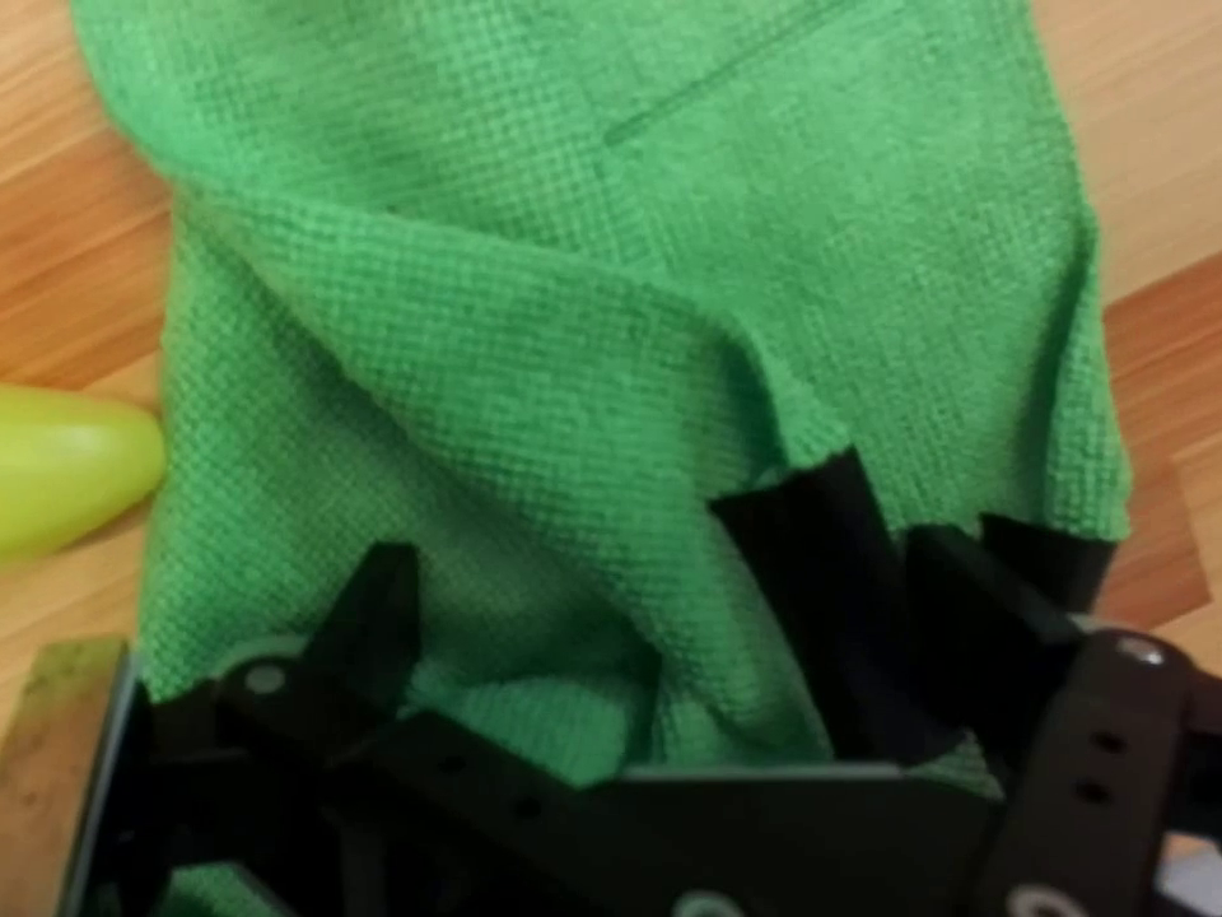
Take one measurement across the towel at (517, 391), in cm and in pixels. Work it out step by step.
Physical size ≈ 15.0 cm
Endpoints: (162, 391), (1109, 391)
Apparent size = 1109 - 162 = 947 px
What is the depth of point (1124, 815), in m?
0.081
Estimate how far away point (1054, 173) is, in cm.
14.5
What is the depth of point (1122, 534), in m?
0.153
